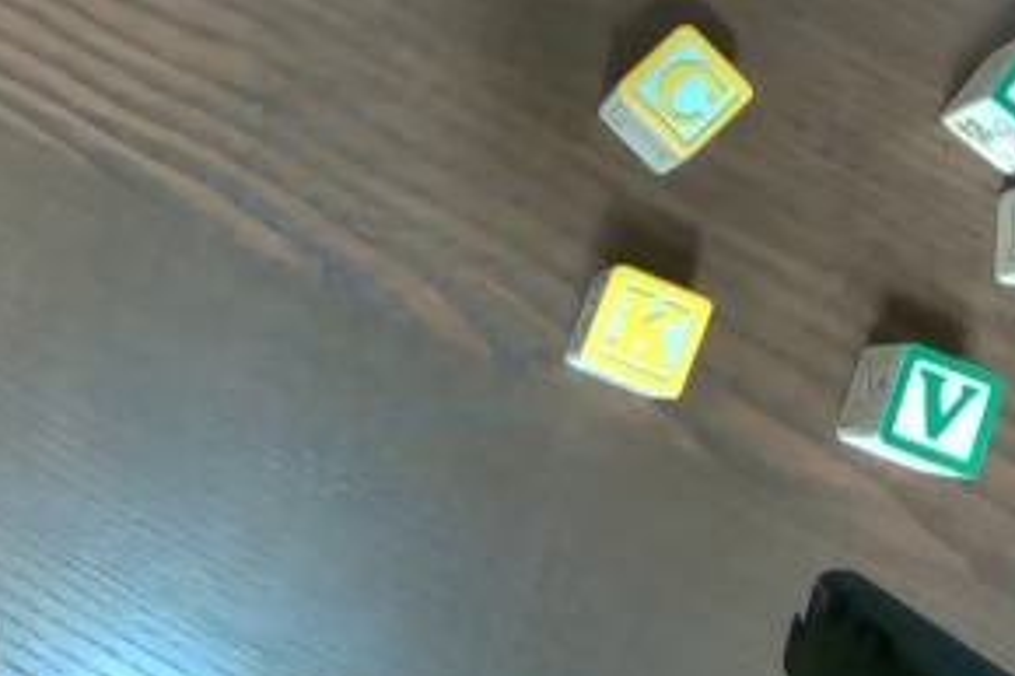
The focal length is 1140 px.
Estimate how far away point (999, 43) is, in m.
0.37
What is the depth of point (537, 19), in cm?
36.6
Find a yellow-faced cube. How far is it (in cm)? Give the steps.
Pixel: (642, 323)
Opposite edges: (586, 311), (693, 353)
Span in pixels = sqrt((693 - 586)**2 + (353 - 311)**2) = 115 px
Physical span ~ 3.3 cm
Distance from the camera = focal length * physical span / span in pixels = 1140 * 3.3 / 115 = 32.7 cm
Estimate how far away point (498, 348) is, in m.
0.35
